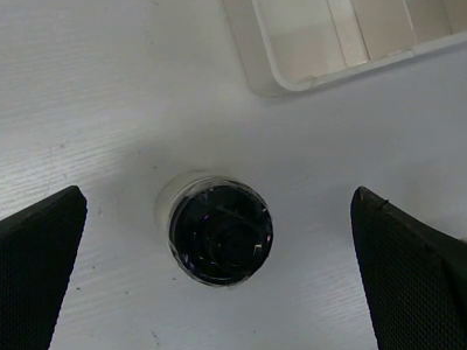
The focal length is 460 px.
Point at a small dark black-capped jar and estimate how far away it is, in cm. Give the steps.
Pixel: (214, 219)
Opposite edges: (170, 249), (264, 202)
Size in the image = sqrt((264 - 170)**2 + (249 - 202)**2) = 105 px
Real size ~ 5.6 cm
Depth = focal length * real size / size in the image = 460 * 5.6 / 105 = 24.5 cm
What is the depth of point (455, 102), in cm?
40.7
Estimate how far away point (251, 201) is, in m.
0.249
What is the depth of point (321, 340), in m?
0.370
